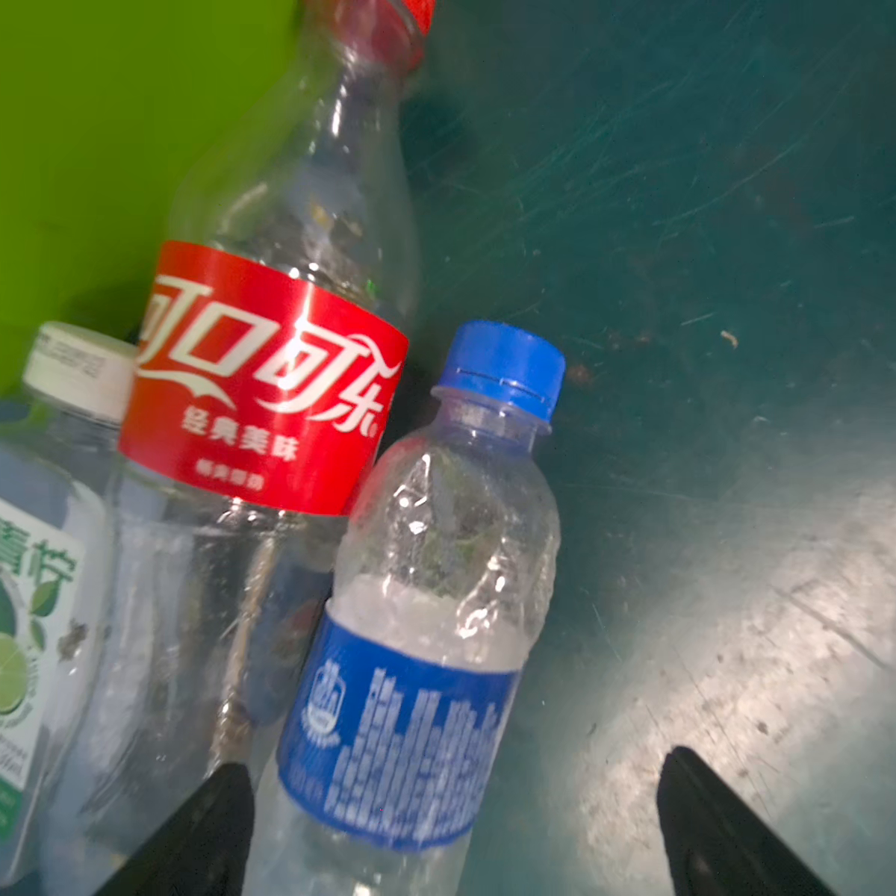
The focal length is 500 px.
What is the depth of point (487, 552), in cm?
10.7
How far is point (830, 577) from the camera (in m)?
0.137
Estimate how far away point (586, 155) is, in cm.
14.4
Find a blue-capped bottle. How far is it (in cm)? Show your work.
Position in the image: (372, 785)
Opposite edges: (333, 595), (526, 659)
Apparent span = √((526 - 333)² + (659 - 595)²) = 203 px
Actual span ≈ 4.6 cm
Distance from the camera = focal length · actual span / apparent span = 500 · 4.6 / 203 = 11.3 cm
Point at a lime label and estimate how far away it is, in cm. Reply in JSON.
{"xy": [4, 564], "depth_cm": 13.9}
